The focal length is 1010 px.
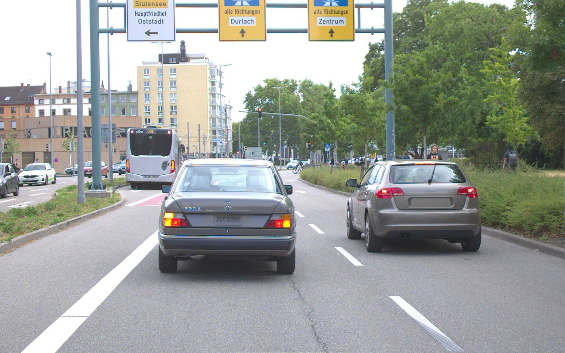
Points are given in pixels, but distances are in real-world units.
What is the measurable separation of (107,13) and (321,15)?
7.71 metres

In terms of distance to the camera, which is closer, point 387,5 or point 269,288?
point 269,288

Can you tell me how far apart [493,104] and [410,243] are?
169ft

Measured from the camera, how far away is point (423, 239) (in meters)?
14.7

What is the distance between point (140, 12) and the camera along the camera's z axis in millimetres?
35949

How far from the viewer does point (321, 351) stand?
7798mm

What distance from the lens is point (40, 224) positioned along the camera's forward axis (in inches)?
791

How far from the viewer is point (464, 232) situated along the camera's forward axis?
14.5 metres

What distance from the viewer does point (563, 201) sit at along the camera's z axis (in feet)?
57.0

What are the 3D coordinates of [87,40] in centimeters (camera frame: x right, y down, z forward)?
(-588, -401, 3073)

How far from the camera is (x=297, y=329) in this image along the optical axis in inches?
345

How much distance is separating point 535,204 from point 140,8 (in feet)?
71.0

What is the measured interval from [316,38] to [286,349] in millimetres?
29225

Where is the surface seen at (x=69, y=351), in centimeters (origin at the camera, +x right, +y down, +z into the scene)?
(-159, 134, 761)

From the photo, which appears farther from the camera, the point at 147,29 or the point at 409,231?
the point at 147,29

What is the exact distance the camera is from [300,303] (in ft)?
33.6

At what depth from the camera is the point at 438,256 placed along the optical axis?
1499 cm

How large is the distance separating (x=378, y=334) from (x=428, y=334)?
0.43m

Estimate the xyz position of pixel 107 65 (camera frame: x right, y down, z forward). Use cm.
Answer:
(-616, -381, 3591)

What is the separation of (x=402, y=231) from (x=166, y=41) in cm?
2317

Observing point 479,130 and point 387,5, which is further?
point 479,130

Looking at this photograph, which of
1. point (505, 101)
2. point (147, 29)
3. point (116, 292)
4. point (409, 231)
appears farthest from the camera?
point (505, 101)

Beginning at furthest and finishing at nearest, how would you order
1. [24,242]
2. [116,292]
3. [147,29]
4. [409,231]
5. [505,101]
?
[505,101] > [147,29] > [24,242] > [409,231] > [116,292]
